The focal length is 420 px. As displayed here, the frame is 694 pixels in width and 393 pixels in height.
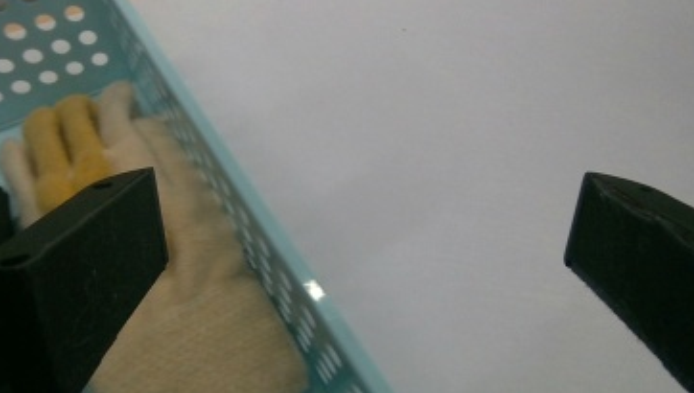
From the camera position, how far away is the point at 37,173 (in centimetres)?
19.4

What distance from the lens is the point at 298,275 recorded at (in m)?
0.13

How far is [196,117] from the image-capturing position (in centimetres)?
16.0

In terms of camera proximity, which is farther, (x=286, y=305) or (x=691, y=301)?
(x=286, y=305)

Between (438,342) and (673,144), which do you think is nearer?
(438,342)

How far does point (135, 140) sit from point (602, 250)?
192 millimetres

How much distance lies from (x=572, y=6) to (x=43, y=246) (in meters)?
0.42

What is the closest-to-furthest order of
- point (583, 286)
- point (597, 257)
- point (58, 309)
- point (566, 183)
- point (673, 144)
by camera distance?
point (58, 309) < point (597, 257) < point (583, 286) < point (566, 183) < point (673, 144)

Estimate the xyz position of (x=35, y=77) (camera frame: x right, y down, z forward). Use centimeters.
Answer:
(-17.9, -6.9, 23.4)

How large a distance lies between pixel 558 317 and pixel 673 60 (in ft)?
0.84

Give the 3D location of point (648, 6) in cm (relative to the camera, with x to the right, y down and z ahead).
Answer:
(26.7, -16.8, 37.0)

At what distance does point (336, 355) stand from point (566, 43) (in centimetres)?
32.0

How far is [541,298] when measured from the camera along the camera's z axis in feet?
0.74

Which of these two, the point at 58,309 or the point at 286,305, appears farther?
the point at 286,305

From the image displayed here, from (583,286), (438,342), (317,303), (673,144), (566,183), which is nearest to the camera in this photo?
(317,303)

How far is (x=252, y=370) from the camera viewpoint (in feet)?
0.52

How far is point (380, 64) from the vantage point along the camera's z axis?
0.30 metres

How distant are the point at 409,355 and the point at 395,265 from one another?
0.152 ft

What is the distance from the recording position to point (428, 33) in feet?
1.06

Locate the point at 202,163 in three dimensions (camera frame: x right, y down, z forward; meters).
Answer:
(-0.064, -0.014, 0.183)

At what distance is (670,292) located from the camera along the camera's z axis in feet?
0.22

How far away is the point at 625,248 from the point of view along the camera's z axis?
7.6 cm

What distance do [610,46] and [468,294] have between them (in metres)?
0.26
